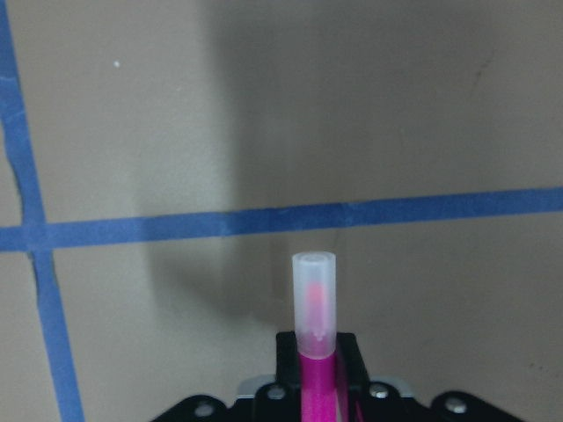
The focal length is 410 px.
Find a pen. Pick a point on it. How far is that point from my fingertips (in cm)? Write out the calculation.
Where the fingertips would meet: pixel (315, 358), depth ≈ 16.0 cm
Pen: pixel (313, 267), depth ≈ 14.0 cm
Forward = object depth - fingertip depth = 14.0 - 16.0 = -2.0 cm
Right of the fingertips ≈ -0.2 cm
Down from the fingertips ≈ -3.9 cm
Total distance = √(forward² + right² + down²) = √((-2.0)² + (-0.2)² + (-3.9)²) = 4.4 cm
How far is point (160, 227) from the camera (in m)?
0.157
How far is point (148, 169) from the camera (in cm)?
15.3
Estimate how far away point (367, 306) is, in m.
0.167
